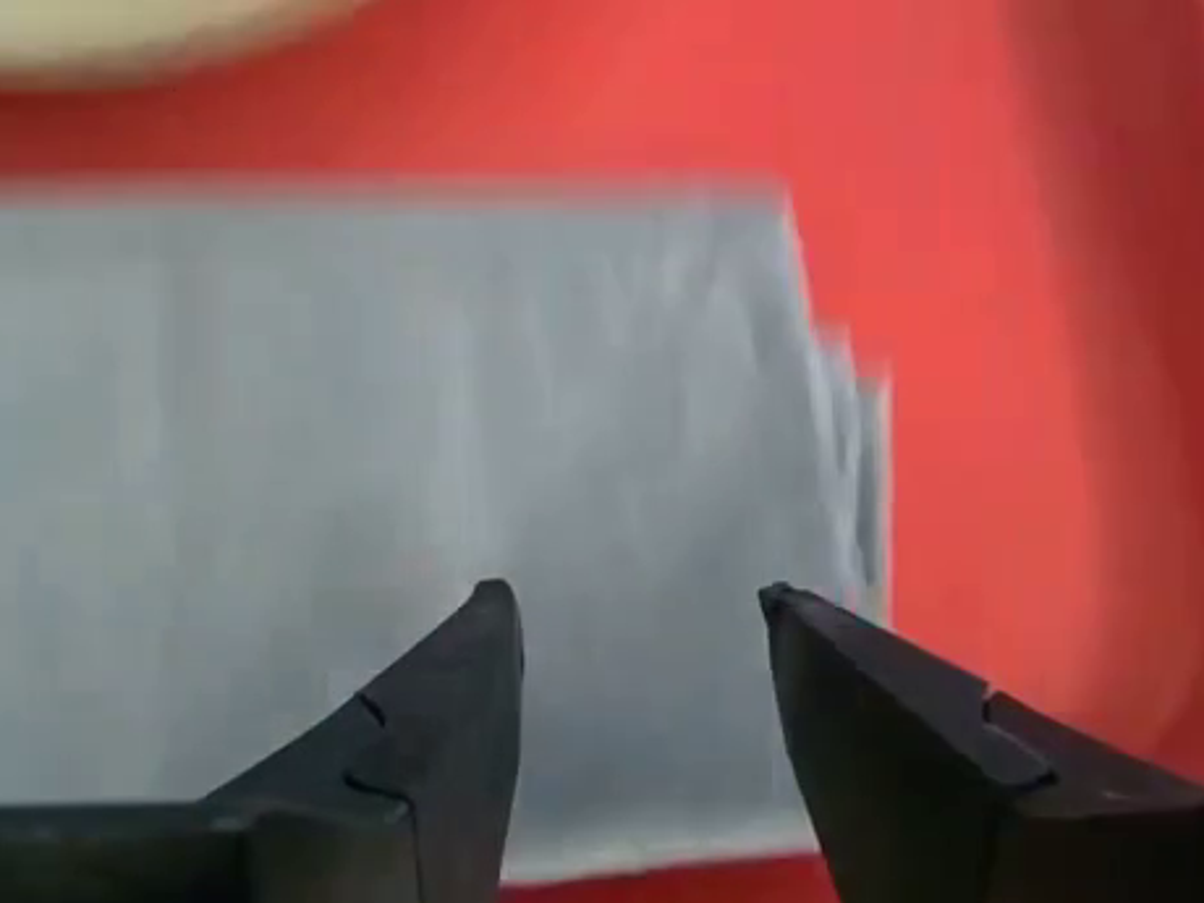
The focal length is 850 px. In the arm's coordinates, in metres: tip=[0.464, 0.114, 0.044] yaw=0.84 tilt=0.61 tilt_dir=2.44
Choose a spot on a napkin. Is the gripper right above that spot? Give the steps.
Napkin: at (249, 498)
Where the gripper would land: (641, 637)
Error right in the image ≈ -0.070 m
Error up in the image ≈ 0.024 m
Image right, in the arm's axes = (cos(yaw), sin(yaw)) = (cos(0.84), sin(0.84)) = (0.667, 0.745)
Image up, in the arm's axes = (-sin(yaw), cos(yaw)) = (-0.745, 0.667)
Move = error right × image right + error up × image up = -0.070 × (0.667, 0.745) + 0.024 × (-0.745, 0.667) = (-0.065, -0.036) m
Goal = tip + move = (0.464, 0.114) + (-0.065, -0.036) = (0.399, 0.078) m
Length of the move = √((-0.065)² + (-0.036)²) = 0.074 m
Lined up (within 0.02 m)? 0.074 ≥ 0.02, so no
